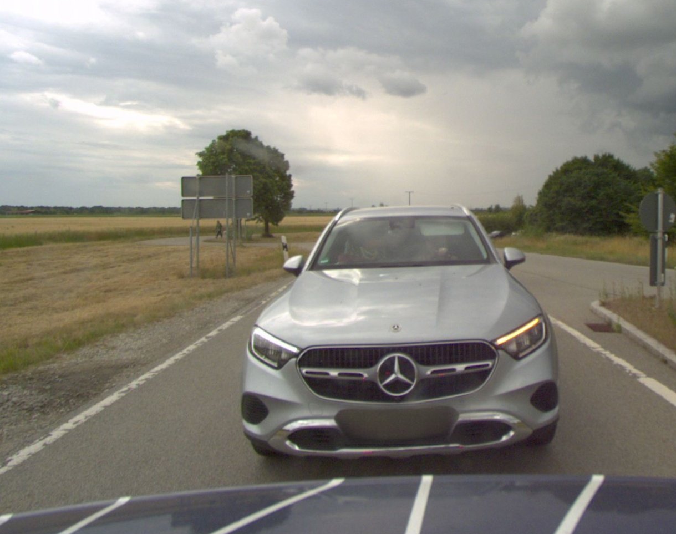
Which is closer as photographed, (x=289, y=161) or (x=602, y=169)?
(x=602, y=169)

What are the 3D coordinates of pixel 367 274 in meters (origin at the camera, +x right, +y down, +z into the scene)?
(0.32, 0.06, 4.72)

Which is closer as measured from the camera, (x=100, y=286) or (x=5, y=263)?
(x=100, y=286)

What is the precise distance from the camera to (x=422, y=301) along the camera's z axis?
337cm

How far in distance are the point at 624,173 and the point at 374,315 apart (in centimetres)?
5067

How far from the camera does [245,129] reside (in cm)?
3894

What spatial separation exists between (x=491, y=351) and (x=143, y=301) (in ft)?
34.6

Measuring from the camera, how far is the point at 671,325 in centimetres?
588

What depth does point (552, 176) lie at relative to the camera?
1953 inches

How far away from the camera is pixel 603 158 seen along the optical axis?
4533 centimetres

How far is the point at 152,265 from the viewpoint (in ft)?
66.5

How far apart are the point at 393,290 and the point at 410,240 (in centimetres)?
66

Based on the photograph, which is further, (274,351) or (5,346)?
(5,346)

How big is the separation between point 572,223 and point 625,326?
117ft

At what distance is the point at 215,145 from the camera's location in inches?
1541

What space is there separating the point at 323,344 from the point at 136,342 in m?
5.56

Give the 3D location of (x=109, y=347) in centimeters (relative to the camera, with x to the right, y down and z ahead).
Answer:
(-288, 101, 743)

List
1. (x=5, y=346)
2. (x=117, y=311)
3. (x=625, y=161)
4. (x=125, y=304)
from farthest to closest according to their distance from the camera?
(x=625, y=161), (x=125, y=304), (x=117, y=311), (x=5, y=346)

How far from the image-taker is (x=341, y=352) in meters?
2.73

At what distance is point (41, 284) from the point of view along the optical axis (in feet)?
53.0

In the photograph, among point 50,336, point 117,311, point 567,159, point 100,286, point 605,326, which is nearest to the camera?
point 605,326

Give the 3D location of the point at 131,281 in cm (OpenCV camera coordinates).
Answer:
(-563, 33, 1584)

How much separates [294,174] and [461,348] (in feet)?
150
